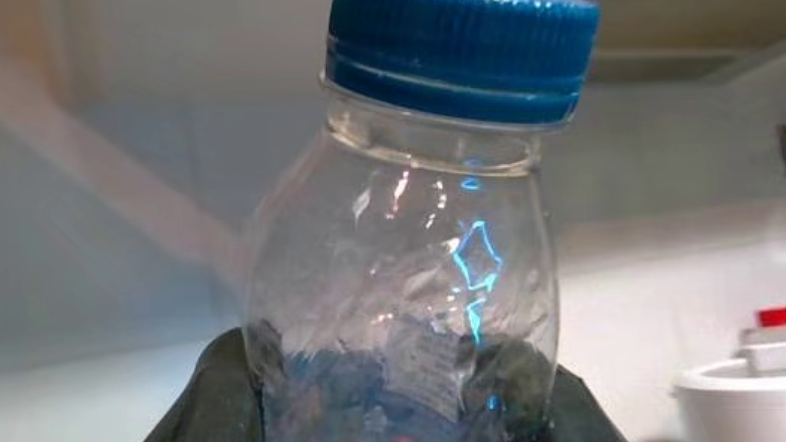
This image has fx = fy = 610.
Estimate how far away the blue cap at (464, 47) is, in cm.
6.3
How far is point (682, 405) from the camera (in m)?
0.57
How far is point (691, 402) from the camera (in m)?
0.56
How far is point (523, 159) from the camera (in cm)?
6.7
